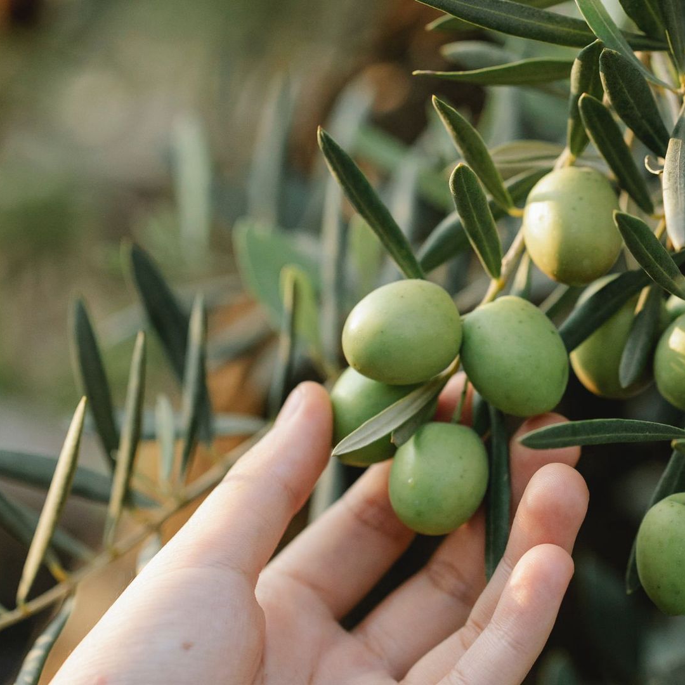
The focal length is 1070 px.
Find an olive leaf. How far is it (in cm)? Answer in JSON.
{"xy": [52, 503], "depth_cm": 26.4}
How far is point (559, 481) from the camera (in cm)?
25.5
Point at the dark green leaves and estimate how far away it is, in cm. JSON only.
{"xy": [600, 432], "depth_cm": 22.6}
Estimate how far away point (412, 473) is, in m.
0.244
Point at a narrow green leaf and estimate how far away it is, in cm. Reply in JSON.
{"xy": [127, 437], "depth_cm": 28.1}
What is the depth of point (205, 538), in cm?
27.9
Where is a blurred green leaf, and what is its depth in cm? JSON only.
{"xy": [368, 205], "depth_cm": 25.7}
